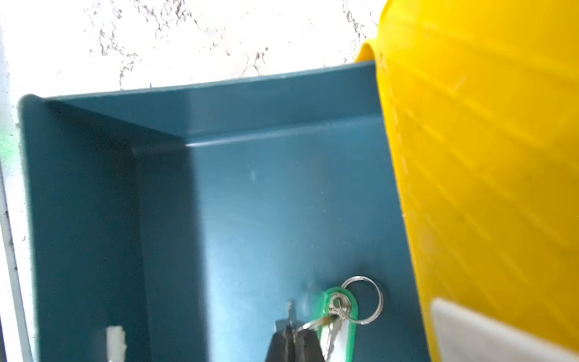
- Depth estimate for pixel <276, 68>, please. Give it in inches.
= 9.8
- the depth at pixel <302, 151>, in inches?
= 6.1
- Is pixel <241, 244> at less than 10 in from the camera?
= Yep.
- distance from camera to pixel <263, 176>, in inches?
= 6.0
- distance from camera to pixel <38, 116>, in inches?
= 3.8
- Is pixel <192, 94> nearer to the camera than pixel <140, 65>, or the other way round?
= pixel <192, 94>
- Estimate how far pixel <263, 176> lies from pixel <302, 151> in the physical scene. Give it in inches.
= 1.0
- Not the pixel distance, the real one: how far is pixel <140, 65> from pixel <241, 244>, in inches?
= 7.4
